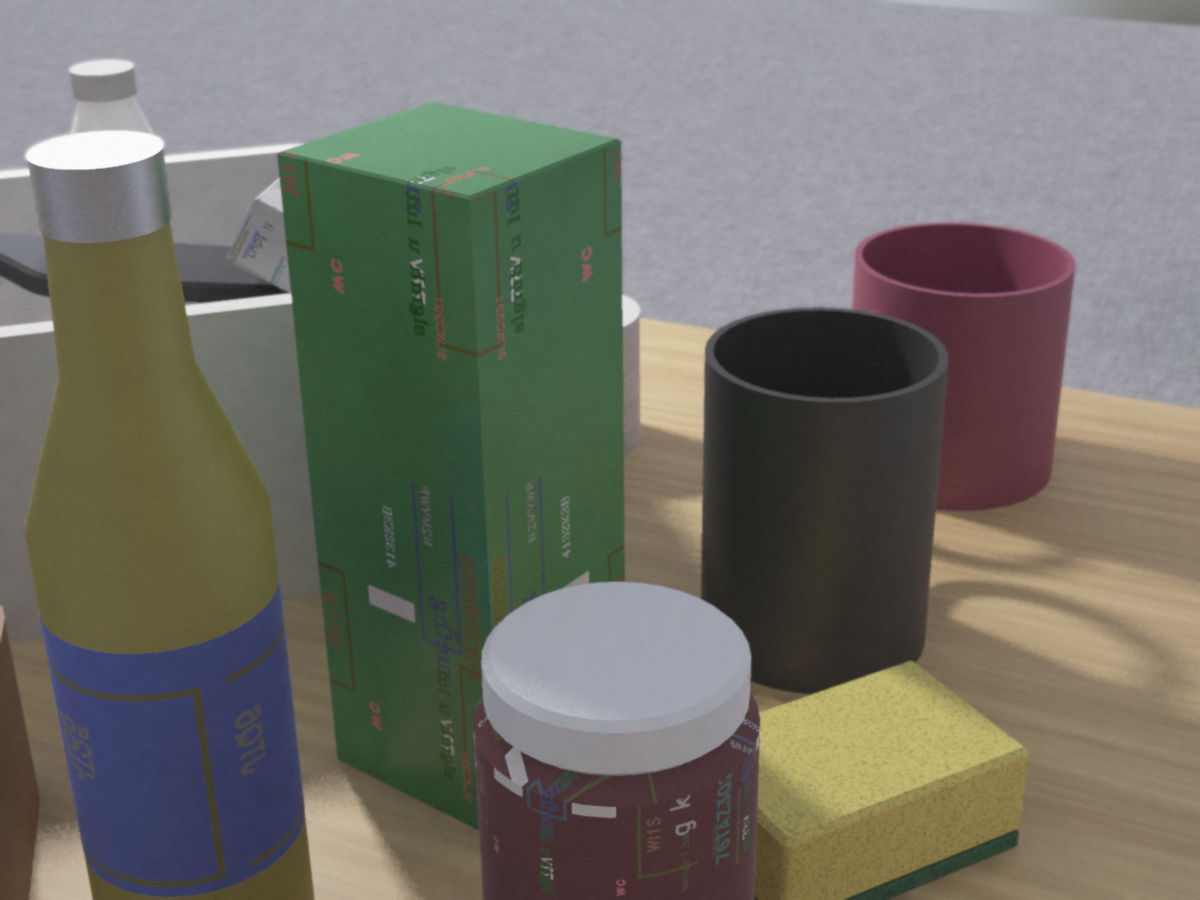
| distance camera to the jar near x=617, y=749 | 14.9 inches |
| 3D distance between the jar near x=617, y=749 and the mug near x=981, y=345 | 13.9 inches |
| the bottle near x=155, y=561 camera distance | 15.9 inches |
| range to the mug near x=981, y=345 | 26.8 inches |
| farther from lens, the point at x=590, y=245 or the point at x=561, y=122 | the point at x=561, y=122 |
| lens-to-point at x=217, y=500 distance | 16.2 inches |
